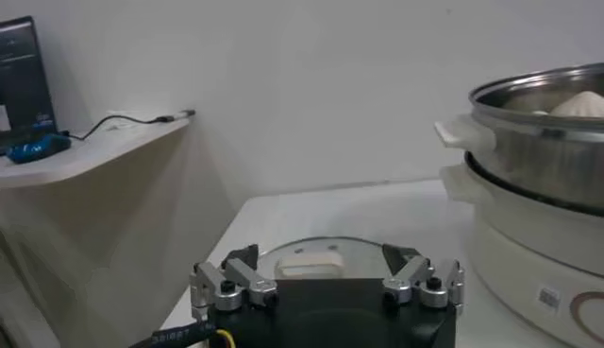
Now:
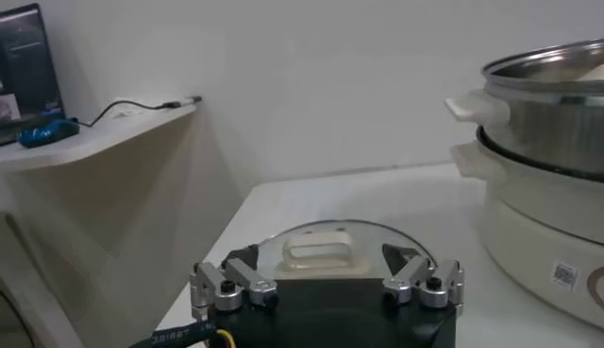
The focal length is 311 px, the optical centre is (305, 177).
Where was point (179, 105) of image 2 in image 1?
[173, 119]
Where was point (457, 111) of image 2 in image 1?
[445, 136]
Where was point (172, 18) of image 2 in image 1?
[166, 33]
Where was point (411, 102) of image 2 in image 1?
[402, 119]
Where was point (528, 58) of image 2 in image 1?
[514, 82]
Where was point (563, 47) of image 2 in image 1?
[547, 73]
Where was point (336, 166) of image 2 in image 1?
[328, 181]
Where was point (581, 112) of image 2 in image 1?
[562, 145]
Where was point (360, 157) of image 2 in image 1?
[353, 172]
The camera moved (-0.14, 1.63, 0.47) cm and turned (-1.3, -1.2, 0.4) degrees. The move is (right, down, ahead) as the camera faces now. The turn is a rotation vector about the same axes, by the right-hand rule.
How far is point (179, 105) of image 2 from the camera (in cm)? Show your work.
Same point in image 1: (173, 119)
Lens distortion: small
Corrected for the turn = (173, 119) rotated by (1.3, 1.2, -0.4) degrees = (180, 113)
Disparity in y = 113 - 105 = 8 px, too small to triangulate
Depth ≈ 64.4 cm
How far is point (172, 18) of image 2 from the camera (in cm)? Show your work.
Same point in image 1: (166, 33)
Lens distortion: small
Corrected for the turn = (166, 33) rotated by (1.3, 1.2, -0.4) degrees = (171, 27)
Disparity in y = 27 - 18 = 9 px, too small to triangulate
Depth ≈ 62.9 cm
